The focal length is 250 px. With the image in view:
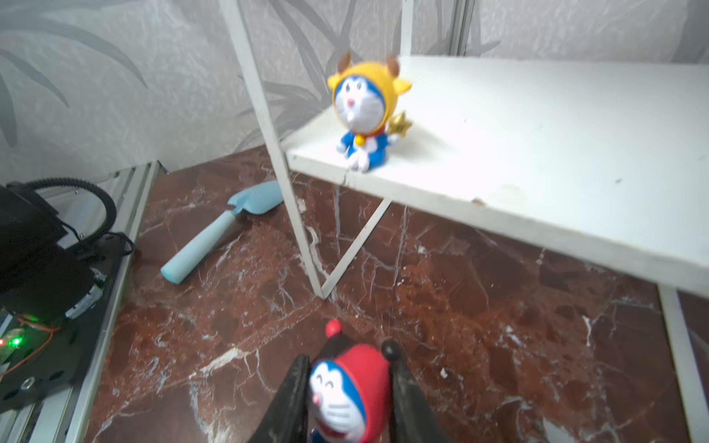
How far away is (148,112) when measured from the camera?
47.6 cm

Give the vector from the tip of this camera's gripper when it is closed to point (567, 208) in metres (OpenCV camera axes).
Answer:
(0.087, -0.056, 0.002)

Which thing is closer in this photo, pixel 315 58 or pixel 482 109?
pixel 482 109

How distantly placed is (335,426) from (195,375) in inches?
8.61

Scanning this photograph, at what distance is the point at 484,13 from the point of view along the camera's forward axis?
21.31 inches

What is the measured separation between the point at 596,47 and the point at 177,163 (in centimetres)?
79.4

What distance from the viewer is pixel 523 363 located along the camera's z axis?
0.673 ft

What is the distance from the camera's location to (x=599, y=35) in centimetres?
39.0

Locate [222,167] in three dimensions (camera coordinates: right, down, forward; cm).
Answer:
(-23.6, -10.1, 48.0)

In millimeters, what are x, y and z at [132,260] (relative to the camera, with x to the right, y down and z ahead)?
(-287, 47, 336)

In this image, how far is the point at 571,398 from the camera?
0.187 metres

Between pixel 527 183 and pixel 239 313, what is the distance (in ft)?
0.884

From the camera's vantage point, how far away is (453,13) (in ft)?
1.885

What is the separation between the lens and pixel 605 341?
0.688ft

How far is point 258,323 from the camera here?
0.255 meters

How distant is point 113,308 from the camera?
0.945 ft

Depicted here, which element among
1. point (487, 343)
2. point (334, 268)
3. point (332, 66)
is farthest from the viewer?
point (332, 66)

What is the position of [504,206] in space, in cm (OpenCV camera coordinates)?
(6.4, -0.6, 10.0)

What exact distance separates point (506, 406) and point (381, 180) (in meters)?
0.193

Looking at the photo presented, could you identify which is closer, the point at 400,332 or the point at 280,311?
the point at 400,332

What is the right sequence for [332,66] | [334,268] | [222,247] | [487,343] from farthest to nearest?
[332,66] → [222,247] → [334,268] → [487,343]

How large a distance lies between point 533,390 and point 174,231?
44.8 cm

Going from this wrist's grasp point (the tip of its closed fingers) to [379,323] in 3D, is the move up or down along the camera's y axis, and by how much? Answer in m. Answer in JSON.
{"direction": "down", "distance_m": 0.041}

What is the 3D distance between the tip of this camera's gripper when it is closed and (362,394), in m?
0.023

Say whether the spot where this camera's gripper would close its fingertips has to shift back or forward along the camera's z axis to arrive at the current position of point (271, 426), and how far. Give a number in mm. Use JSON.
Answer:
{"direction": "back", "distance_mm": 34}

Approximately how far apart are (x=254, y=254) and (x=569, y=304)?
1.115ft

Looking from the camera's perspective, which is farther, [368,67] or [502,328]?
[502,328]
